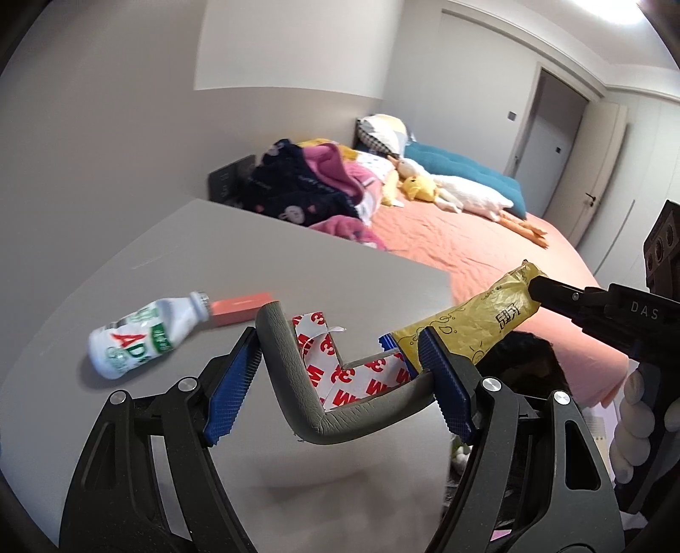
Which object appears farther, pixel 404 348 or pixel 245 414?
pixel 245 414

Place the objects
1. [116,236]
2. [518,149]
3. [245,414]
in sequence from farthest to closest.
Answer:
[518,149] > [116,236] > [245,414]

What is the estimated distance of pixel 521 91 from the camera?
1812mm

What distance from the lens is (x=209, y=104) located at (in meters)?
0.372

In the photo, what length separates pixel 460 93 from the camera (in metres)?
2.081

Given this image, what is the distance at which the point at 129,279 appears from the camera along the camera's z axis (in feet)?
0.878

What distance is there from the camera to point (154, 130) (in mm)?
283

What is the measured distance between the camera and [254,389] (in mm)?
210

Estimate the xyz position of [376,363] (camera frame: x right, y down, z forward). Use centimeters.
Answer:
(1.6, 4.1, 11.1)

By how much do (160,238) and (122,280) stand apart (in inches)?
4.13

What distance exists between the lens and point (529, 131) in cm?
278.8

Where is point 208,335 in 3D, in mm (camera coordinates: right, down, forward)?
(-137, 67, 241)

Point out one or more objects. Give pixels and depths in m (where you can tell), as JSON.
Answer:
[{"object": "white drink bottle", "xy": [140, 340], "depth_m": 0.179}, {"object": "grey wall", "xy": [106, 128]}, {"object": "flat orange box", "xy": [240, 306], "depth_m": 0.255}, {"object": "grey L-shaped foam corner guard", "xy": [298, 383], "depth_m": 0.085}, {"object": "grey table", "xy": [213, 264], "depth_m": 0.325}]

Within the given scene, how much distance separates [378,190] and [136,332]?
922mm

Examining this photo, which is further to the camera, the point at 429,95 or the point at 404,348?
the point at 429,95

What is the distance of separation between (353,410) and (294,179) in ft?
1.718

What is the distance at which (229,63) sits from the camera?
356 millimetres

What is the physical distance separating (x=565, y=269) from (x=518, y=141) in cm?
186.2
